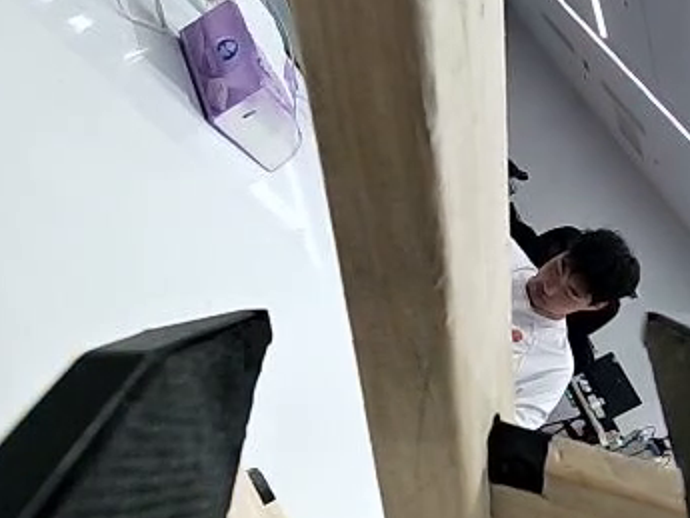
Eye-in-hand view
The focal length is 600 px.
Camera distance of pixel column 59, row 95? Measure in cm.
The estimated depth of pixel column 59, row 95 from the camera is 38.0 centimetres.
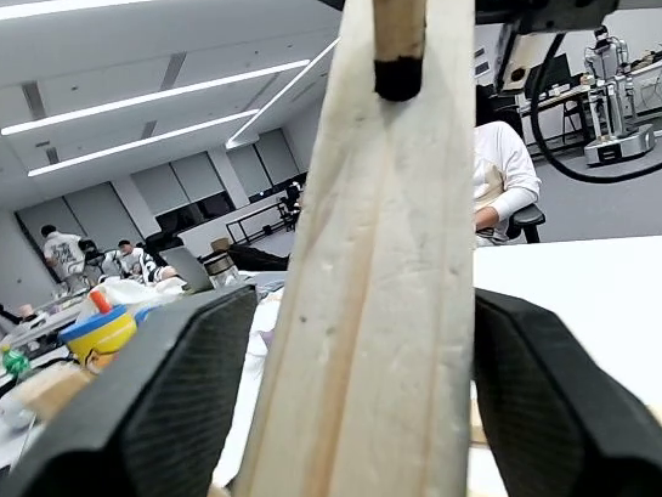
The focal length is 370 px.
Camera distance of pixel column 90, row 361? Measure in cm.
The estimated depth of pixel column 90, row 361 from the camera is 50.7 centimetres.
